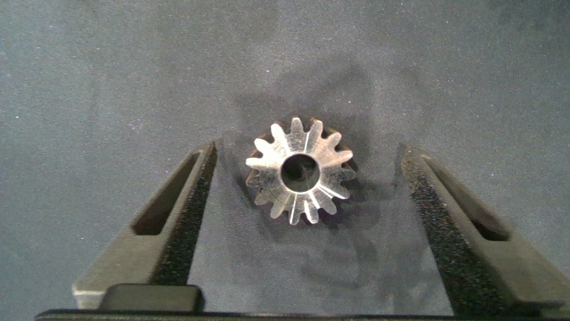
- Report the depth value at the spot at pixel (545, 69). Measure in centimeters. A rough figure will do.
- 13 centimeters
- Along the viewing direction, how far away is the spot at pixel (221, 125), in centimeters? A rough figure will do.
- 13 centimeters
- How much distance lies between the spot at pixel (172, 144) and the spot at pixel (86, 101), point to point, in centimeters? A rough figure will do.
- 4 centimeters
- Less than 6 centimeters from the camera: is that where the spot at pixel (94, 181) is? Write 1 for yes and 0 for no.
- 0
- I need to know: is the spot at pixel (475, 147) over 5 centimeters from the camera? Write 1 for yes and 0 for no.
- 1
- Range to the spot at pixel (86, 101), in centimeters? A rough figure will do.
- 13 centimeters
